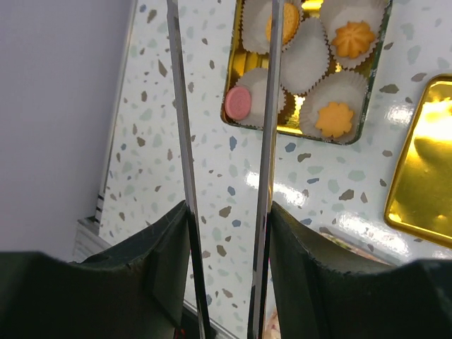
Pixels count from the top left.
Q1. Placing cropped thumbnails of the flower-shaped orange cookie at pixel (333, 123) and the pink cookie at pixel (237, 102) side by side in their original left-to-right order, which would be at the right end, the pink cookie at pixel (237, 102) or the flower-shaped orange cookie at pixel (333, 123)?
A1. the flower-shaped orange cookie

Q2. In a frame centered on the flower-shaped orange cookie at pixel (333, 123) with image x pointing right, is the x coordinate of the pink cookie at pixel (237, 102) positive or negative?
A2. negative

